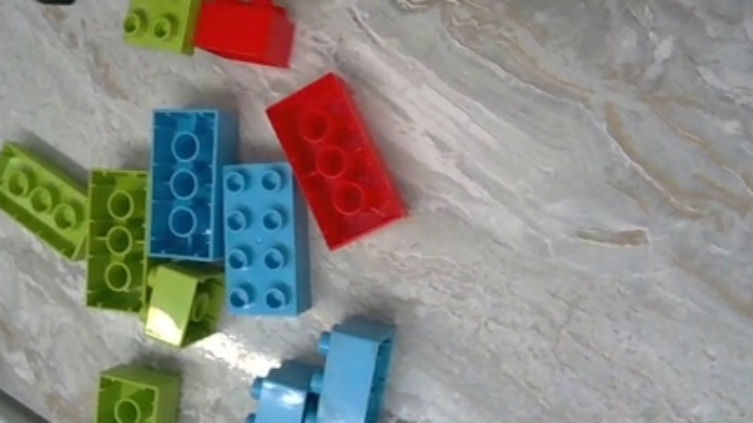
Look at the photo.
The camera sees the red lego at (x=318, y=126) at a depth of 28.6 cm.
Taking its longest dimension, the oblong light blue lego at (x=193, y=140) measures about 6.4 cm.
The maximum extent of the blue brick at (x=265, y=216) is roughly 6.2 cm.
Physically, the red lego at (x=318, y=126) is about 6.3 cm in length.
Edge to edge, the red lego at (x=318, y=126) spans 3.3 cm.
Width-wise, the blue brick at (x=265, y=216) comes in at 3.4 cm.
